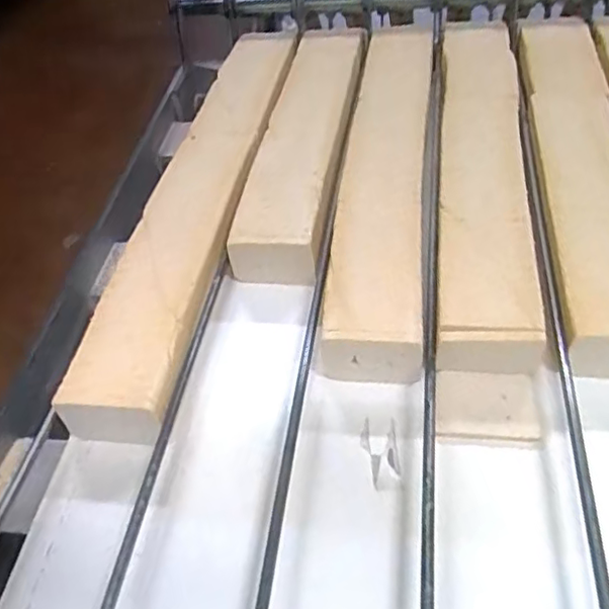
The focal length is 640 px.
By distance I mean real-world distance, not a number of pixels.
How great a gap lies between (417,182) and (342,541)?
31.0 cm

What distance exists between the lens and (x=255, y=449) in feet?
1.560

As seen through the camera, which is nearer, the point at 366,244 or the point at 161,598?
the point at 161,598

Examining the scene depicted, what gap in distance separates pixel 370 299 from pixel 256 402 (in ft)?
0.399

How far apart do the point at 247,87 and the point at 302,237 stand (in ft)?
0.830

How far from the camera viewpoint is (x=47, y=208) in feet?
7.599

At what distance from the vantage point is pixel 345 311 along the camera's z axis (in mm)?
481

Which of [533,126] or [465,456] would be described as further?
[533,126]

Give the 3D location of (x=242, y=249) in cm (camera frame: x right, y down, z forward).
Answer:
(-5.4, -4.8, 55.5)

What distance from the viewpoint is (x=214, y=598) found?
414 millimetres

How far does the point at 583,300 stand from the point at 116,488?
36.8 centimetres

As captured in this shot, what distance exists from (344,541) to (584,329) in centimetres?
22.1

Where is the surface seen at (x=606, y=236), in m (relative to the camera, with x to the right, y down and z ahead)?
(0.235, -0.053, 0.495)

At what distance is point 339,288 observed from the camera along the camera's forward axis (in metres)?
0.500

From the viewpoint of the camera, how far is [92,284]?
0.629m

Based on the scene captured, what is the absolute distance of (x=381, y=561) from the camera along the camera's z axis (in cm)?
41.7

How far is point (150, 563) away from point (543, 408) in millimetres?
298

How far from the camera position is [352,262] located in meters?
0.517

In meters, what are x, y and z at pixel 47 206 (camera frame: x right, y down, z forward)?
(-0.939, -0.356, 2.318)

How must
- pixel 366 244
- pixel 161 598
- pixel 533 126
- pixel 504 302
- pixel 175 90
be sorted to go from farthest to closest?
pixel 175 90 → pixel 533 126 → pixel 366 244 → pixel 504 302 → pixel 161 598

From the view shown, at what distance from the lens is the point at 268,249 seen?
0.550m

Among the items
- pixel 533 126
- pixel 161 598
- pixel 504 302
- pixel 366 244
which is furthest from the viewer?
pixel 533 126

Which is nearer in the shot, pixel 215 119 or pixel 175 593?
pixel 175 593
